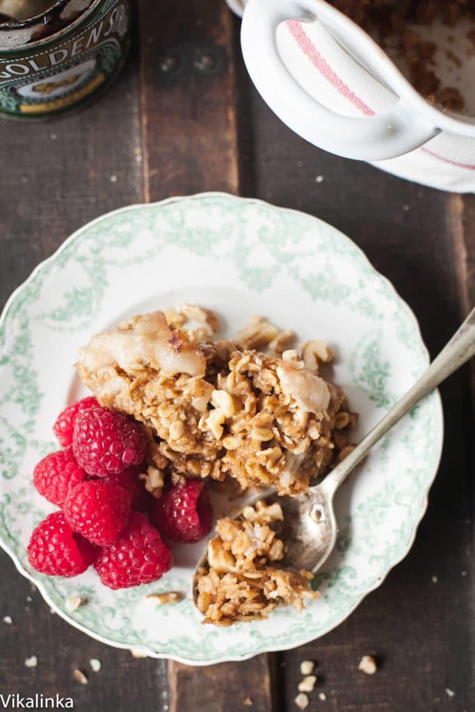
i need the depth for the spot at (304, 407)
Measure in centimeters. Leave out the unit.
36.9

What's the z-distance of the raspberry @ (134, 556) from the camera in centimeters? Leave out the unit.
38.3

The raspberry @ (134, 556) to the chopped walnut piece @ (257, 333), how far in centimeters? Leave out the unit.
9.0

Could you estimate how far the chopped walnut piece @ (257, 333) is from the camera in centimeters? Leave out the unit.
40.4

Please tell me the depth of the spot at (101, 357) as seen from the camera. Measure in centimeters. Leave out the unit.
38.6

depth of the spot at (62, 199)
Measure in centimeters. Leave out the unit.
43.0

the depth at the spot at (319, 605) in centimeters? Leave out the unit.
39.7

